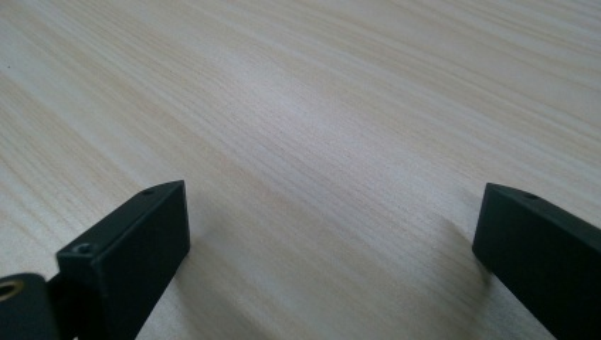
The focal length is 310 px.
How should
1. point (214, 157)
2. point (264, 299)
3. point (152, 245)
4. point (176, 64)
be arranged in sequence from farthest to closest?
point (176, 64) → point (214, 157) → point (264, 299) → point (152, 245)

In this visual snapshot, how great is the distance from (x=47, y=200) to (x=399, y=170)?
0.409 feet

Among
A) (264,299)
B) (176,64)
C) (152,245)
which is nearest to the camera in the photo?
(152,245)

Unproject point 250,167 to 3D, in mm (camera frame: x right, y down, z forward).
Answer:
(-18, -1, 112)

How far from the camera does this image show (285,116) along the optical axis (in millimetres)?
123

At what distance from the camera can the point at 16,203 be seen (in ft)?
0.35

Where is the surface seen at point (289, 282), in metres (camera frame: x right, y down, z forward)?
(-0.003, 0.035, 0.095)

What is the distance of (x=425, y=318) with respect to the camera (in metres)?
0.09

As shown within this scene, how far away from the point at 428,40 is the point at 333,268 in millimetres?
113

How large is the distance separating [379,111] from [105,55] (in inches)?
4.88

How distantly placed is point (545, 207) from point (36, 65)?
7.56 inches

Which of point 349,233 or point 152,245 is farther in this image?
point 349,233

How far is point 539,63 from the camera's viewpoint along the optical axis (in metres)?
0.14

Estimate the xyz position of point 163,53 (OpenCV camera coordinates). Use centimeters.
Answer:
(-6.2, -5.3, 13.9)

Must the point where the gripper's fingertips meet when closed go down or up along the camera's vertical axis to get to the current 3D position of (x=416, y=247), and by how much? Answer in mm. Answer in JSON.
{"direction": "down", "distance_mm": 18}

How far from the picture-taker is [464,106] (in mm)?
124

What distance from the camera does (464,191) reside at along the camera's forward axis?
0.11 metres

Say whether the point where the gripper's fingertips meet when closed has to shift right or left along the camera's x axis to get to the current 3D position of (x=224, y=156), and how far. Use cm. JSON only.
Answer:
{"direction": "left", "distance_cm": 3.7}

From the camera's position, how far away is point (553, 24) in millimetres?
146

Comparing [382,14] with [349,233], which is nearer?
[349,233]

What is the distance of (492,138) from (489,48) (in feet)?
0.16

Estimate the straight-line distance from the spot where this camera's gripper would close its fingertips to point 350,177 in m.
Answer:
0.01

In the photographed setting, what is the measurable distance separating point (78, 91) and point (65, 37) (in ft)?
0.12

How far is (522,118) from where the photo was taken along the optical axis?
122 millimetres

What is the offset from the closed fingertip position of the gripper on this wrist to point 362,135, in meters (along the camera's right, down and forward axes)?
(0.015, -0.020, 0.006)

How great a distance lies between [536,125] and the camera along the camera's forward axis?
12.0 centimetres

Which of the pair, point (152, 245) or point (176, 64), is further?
point (176, 64)
